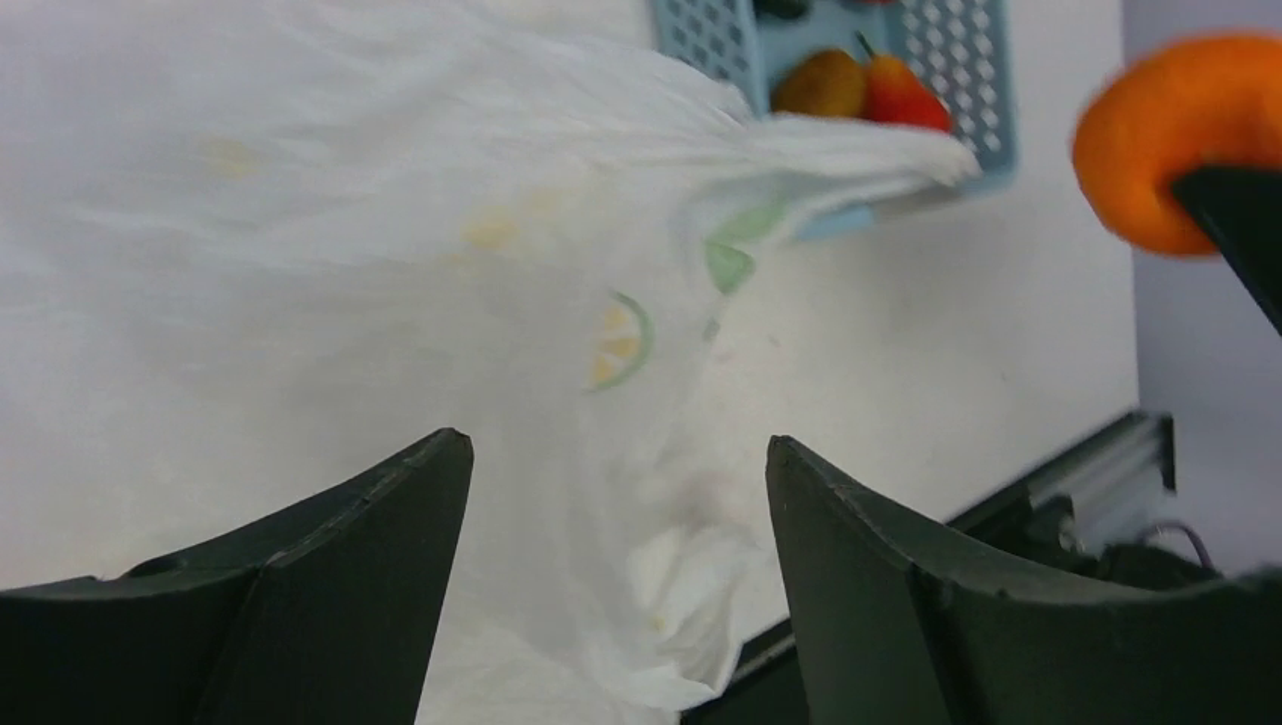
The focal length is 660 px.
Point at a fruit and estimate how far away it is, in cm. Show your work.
Position in the image: (1186, 114)
Endpoints: (1176, 43), (1176, 256)
Span in the image = 256 - 43 = 213 px
True span ≈ 7.7 cm
Distance from the camera = focal length × true span / span in the image = 660 × 7.7 / 213 = 23.9 cm
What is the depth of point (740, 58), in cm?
31.4
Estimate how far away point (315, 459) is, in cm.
30.2
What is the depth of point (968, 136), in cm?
42.9
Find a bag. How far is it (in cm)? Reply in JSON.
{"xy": [389, 219], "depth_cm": 31.0}
